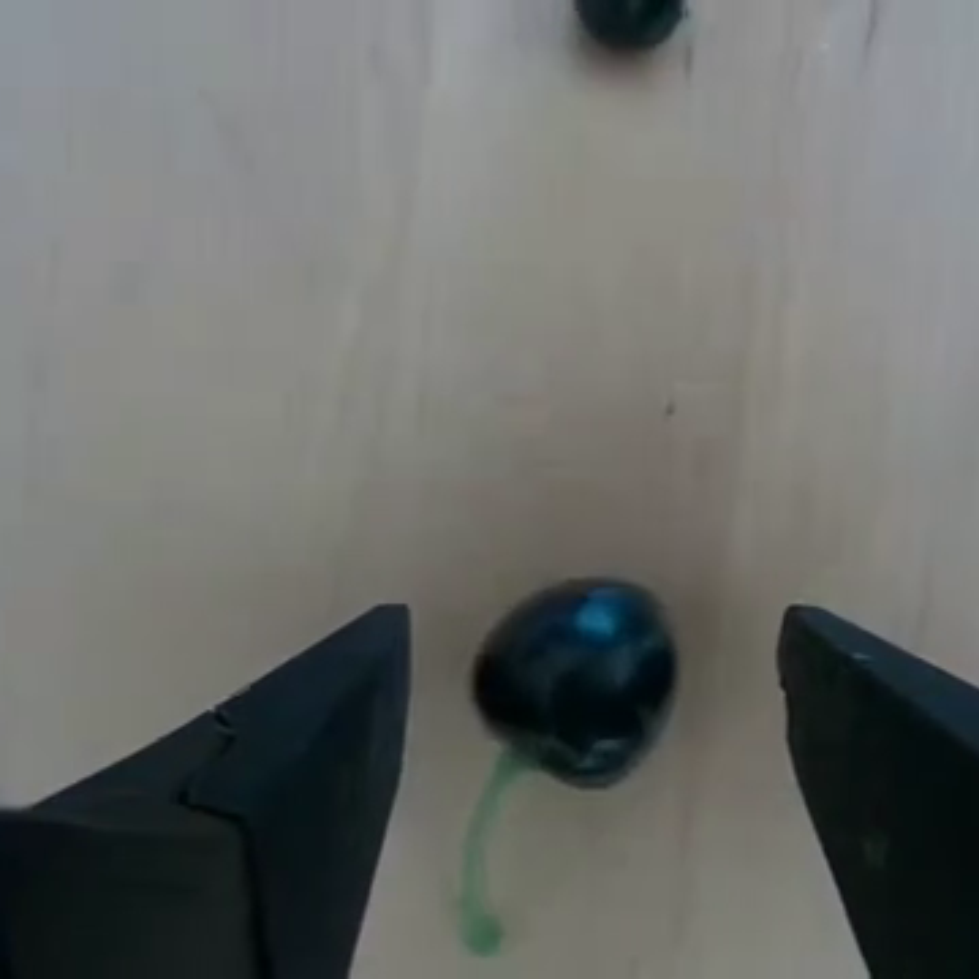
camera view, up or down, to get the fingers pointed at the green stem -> Should be down.
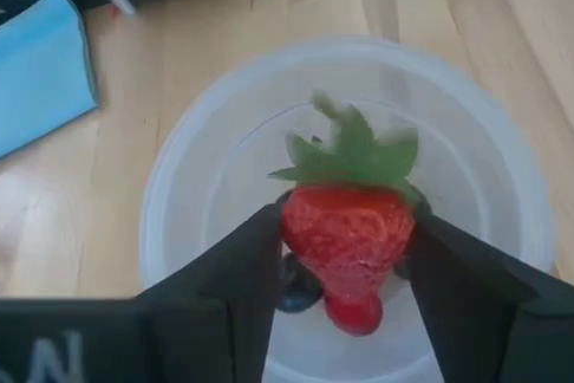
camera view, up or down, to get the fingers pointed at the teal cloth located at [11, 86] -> Should be up.
